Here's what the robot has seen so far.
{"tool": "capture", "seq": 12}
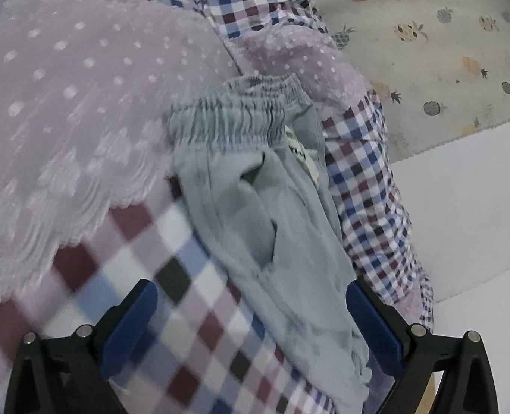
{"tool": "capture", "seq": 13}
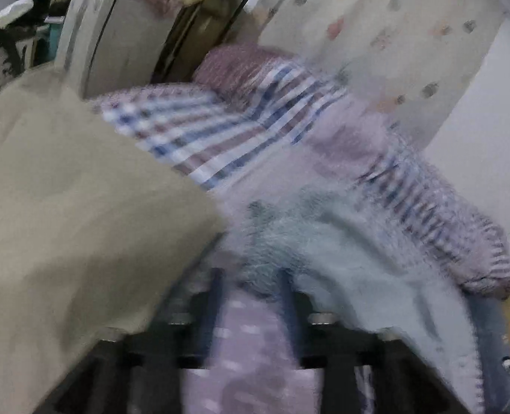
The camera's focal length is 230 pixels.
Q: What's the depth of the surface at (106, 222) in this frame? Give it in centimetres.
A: 10.4
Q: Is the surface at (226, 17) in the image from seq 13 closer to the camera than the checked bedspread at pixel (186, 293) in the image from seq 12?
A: No
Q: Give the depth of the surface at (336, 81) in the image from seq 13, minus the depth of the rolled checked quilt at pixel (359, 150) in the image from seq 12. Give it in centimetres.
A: 53.1
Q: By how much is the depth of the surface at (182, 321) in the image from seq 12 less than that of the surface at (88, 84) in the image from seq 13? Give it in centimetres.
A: 44.0
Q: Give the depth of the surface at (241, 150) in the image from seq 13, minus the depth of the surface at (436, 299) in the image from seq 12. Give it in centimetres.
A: -63.3
